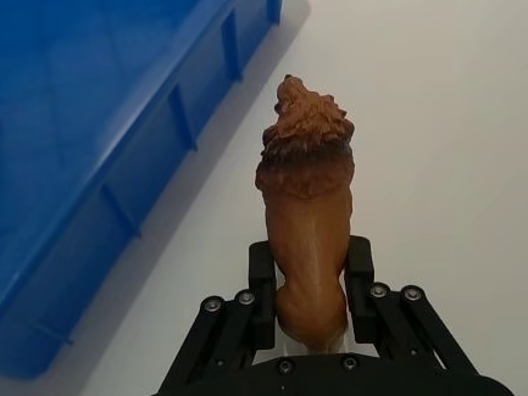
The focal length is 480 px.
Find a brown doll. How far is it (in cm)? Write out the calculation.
Location: (309, 194)
Edges: (297, 342), (308, 89)
Apparent size = √((308 − 297)² + (342 − 89)²) = 253 px
True size ≈ 8.3 cm
Distance from the camera = focal length × true size / apparent size = 480 × 8.3 / 253 = 15.7 cm
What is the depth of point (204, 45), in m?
0.186
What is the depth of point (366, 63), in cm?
27.0
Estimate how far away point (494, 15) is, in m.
0.297
